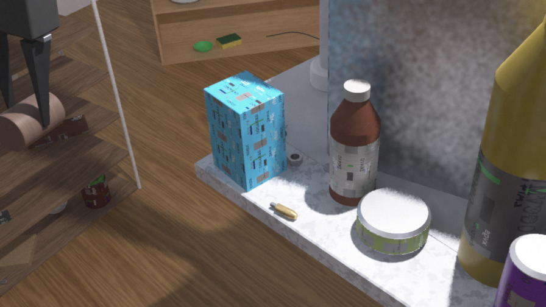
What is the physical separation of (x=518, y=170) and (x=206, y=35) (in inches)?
97.34

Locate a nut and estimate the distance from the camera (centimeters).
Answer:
[295,159], 82.4 centimeters

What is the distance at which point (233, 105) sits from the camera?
71.2cm

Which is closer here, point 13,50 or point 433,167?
point 433,167

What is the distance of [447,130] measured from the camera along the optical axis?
2.298 ft

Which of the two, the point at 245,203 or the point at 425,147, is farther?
the point at 245,203

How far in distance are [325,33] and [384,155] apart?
0.24m

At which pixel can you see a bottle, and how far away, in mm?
(354, 145), 683 mm

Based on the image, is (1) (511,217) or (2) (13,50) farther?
(2) (13,50)

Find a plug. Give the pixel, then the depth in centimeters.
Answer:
(284, 211), 72.9 centimeters

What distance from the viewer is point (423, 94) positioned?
0.69m

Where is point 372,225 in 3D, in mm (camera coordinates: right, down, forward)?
(112, 82, 666)

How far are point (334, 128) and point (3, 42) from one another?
405mm

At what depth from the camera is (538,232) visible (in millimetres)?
578

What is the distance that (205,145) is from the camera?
2.22 m

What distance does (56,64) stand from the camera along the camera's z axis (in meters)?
1.82

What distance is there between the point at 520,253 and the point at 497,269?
128mm

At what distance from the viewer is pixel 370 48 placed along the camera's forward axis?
27.23 inches

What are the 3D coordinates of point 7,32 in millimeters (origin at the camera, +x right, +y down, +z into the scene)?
(-292, -133, 647)

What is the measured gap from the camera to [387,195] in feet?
2.31

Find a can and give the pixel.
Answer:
(393, 221)
